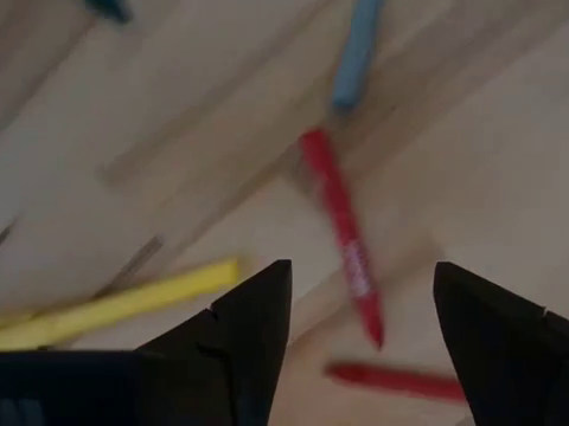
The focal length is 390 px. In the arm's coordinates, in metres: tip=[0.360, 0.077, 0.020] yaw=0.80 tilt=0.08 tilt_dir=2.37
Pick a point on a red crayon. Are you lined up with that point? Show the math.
Red crayon: at (343, 231)
Where the gripper would land: (363, 249)
Offset right in the image: about -0.007 m
Offset up in the image: about 0.007 m
Image right, in the arm's axes = (cos(yaw), sin(yaw)) = (cos(0.80), sin(0.80)) = (0.697, 0.717)
Image up, in the arm's axes = (-sin(yaw), cos(yaw)) = (-0.717, 0.697)
Move = offset right * image right + offset up * image up = -0.007 * (0.697, 0.717) + 0.007 * (-0.717, 0.697) = (-0.010, 0.000) m
New position = tip + move = (0.360, 0.077) + (-0.010, 0.000) = (0.350, 0.077) m
Length of the move = sqrt((-0.010)^2 + 0.000^2) = 0.010 m
Lined up (within 0.02 m)? 0.010 < 0.02, so yes
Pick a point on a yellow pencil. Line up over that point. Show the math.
Yellow pencil: at (101, 309)
Where the gripper would land: (363, 249)
Offset right in the image: about -0.097 m
Offset up in the image: about -0.023 m
Image right, in the arm's axes = (cos(yaw), sin(yaw)) = (cos(0.80), sin(0.80)) = (0.697, 0.717)
Image up, in the arm's axes = (-sin(yaw), cos(yaw)) = (-0.717, 0.697)
Move = offset right * image right + offset up * image up = -0.097 * (0.697, 0.717) + (-0.023) * (-0.717, 0.697) = (-0.051, -0.086) m
New position = tip + move = (0.360, 0.077) + (-0.051, -0.086) = (0.309, -0.009) m
Length of the move = sqrt((-0.051)^2 + (-0.086)^2) = 0.100 m
Already lined up (within 0.02 m)? 0.100 >= 0.02, so no
